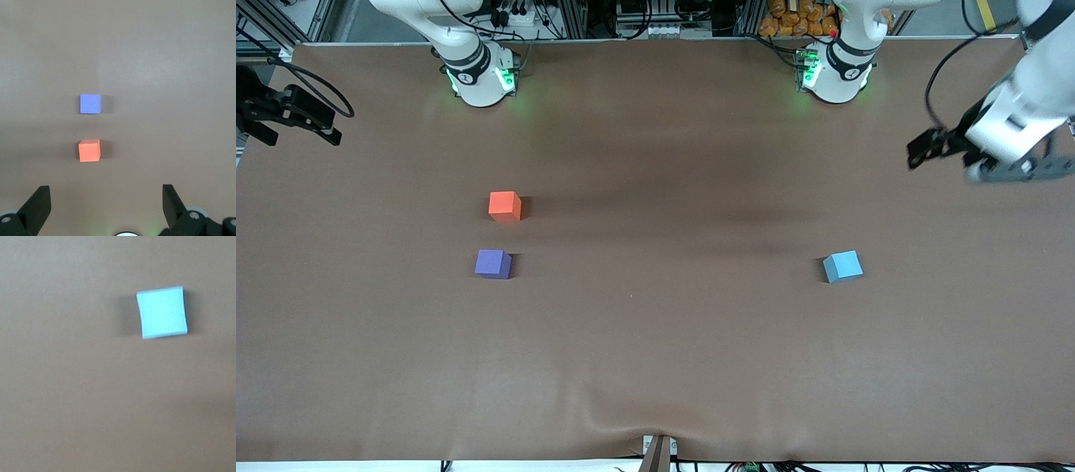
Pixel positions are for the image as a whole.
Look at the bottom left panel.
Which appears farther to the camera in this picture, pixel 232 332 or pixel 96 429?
pixel 96 429

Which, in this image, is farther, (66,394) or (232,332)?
(66,394)

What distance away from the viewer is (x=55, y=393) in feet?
1.828

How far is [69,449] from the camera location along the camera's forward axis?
1.869 ft

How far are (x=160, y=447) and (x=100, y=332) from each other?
0.675ft

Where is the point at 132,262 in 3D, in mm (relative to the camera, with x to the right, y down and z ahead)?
(21, -131, 513)

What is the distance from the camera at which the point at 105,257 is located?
51.6cm

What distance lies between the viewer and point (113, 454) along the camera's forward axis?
56.3 centimetres

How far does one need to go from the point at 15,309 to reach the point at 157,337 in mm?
217

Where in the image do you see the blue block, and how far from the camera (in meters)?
(161, 312), 0.473 meters

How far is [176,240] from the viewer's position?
1.646 feet

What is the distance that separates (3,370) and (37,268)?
0.166 meters

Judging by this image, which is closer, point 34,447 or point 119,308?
point 119,308

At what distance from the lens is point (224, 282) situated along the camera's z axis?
1.648 feet

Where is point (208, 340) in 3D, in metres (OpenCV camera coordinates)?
(0.136, -0.019, 0.517)

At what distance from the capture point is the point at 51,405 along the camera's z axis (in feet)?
1.841

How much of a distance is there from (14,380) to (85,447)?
156 millimetres

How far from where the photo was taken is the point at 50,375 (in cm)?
55.3
